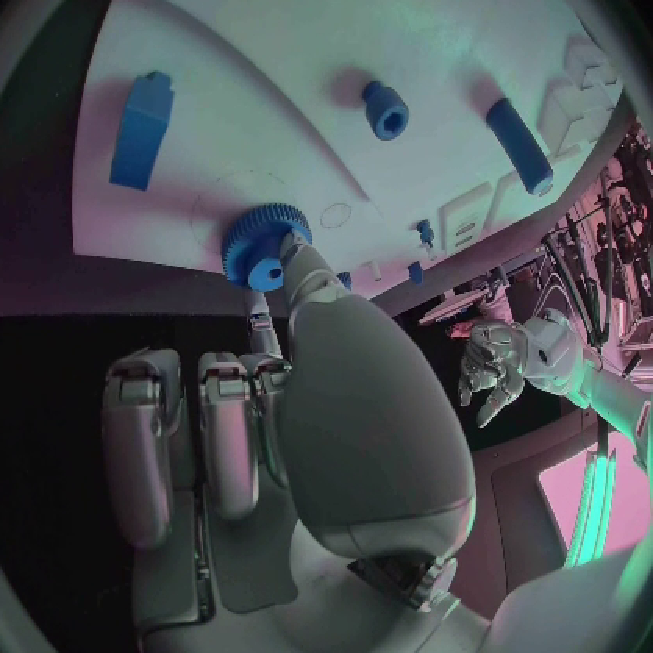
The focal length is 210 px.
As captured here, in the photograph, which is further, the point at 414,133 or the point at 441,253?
the point at 441,253

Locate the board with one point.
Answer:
[252,53]

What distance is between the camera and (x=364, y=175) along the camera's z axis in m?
0.095

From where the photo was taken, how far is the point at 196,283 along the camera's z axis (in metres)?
0.151

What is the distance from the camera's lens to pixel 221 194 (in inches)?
3.48

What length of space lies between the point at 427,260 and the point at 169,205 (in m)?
0.308

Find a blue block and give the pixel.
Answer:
(142, 128)

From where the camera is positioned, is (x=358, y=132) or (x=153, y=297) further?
(x=153, y=297)

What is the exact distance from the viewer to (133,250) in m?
0.089

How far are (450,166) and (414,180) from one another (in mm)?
27

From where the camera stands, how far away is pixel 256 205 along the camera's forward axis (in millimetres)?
106

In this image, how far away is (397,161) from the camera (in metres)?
0.095

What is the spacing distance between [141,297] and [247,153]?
5.37 inches

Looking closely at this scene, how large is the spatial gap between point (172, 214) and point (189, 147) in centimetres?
3.6

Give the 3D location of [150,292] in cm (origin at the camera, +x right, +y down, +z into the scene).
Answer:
(-14.1, -2.3, 13.2)

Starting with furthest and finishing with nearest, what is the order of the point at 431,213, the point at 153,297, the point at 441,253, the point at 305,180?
the point at 441,253 > the point at 431,213 > the point at 153,297 > the point at 305,180

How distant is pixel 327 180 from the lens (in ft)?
0.348

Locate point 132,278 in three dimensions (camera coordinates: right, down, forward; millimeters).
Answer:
(-138, -28, 108)

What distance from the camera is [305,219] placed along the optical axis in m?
0.123
